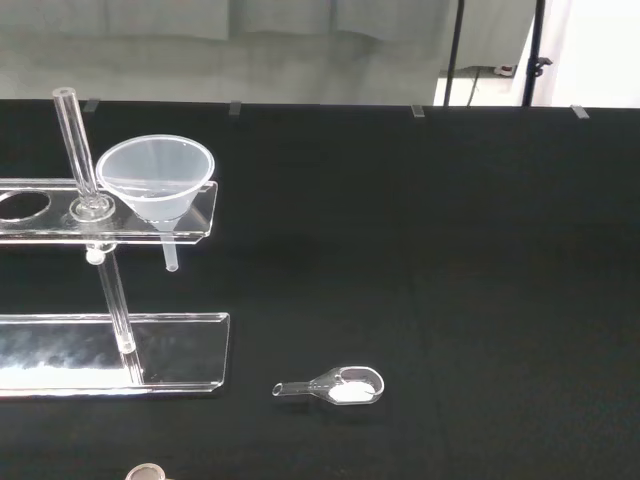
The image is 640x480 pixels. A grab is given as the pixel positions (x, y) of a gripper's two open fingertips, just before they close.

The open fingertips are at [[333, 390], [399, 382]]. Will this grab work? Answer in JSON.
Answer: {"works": false, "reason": "finger_hits_object"}

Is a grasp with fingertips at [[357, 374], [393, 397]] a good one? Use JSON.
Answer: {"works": false, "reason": "finger_hits_object"}

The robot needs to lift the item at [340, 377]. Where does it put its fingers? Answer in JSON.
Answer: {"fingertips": [[362, 364], [362, 399]]}

